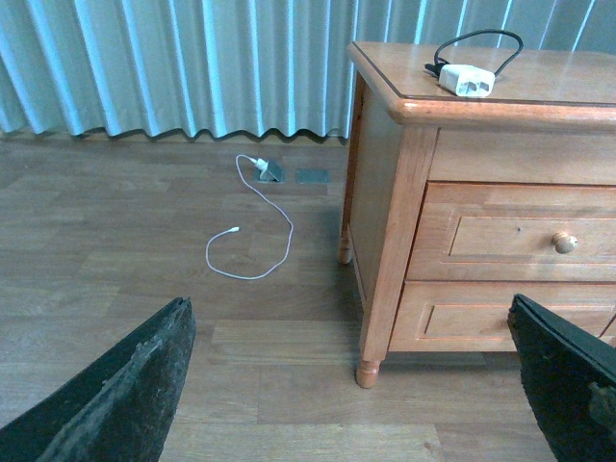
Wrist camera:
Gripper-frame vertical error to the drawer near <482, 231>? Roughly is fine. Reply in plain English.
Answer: The up/down move of the end effector in its own frame that lines it up with the drawer near <482, 231> is 17 cm down.
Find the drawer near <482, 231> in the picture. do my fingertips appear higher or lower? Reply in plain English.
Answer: In the picture, the fingertips appear lower than the drawer near <482, 231>.
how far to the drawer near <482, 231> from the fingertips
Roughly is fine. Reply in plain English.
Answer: From the fingertips, the distance to the drawer near <482, 231> comes to 44 cm.
